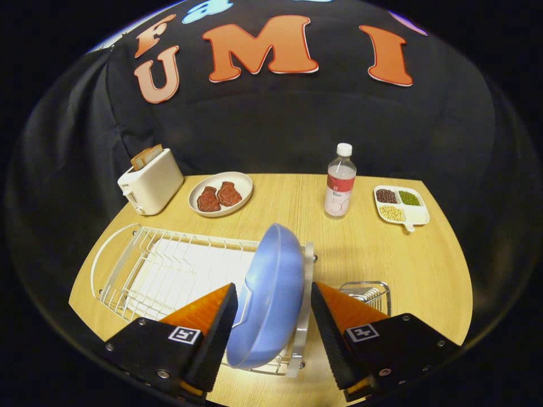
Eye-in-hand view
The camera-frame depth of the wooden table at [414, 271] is 25 cm.
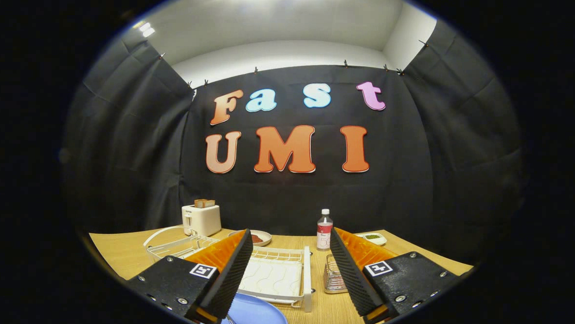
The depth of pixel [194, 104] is 109 cm.
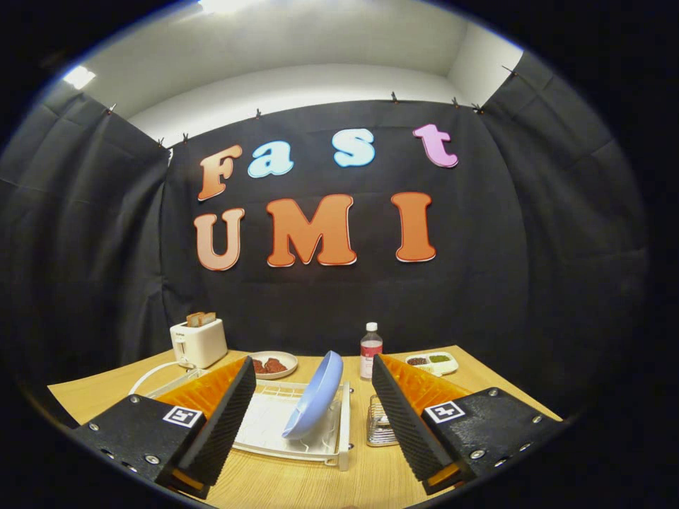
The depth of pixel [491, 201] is 81 cm.
